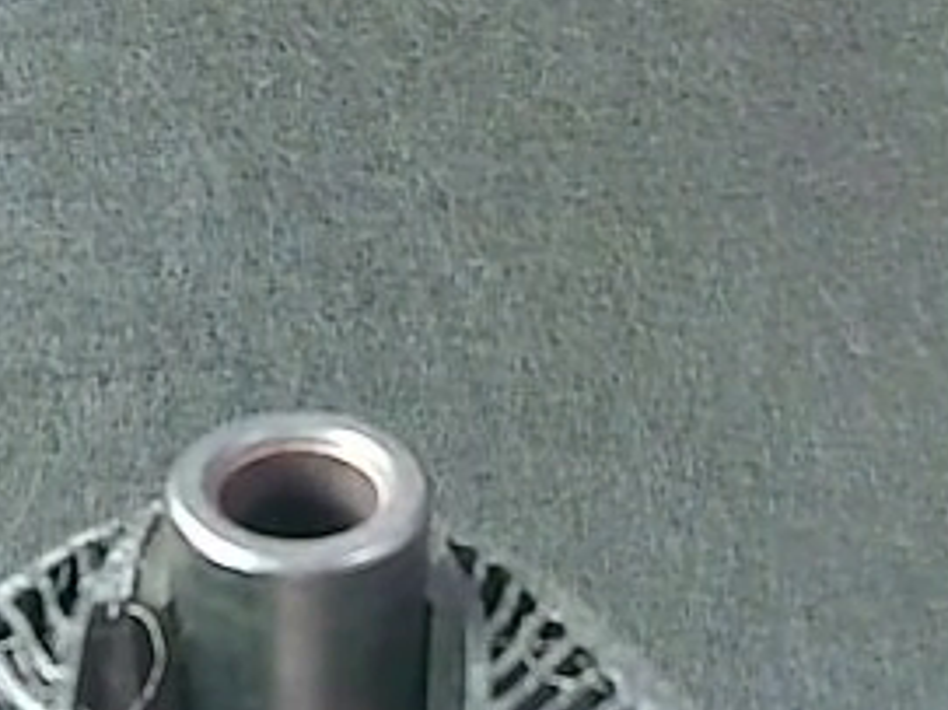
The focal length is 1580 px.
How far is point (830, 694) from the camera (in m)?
0.199
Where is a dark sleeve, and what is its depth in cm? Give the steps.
Pixel: (299, 694)
Endpoints: (165, 660), (427, 674)
Apparent size = sqrt((427 - 165)^2 + (674 - 660)^2) = 262 px
Real size ≈ 2.0 cm
Distance = focal length * real size / apparent size = 1580 * 2.0 / 262 = 12.1 cm
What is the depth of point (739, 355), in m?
0.226
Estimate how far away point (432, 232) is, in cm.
23.3
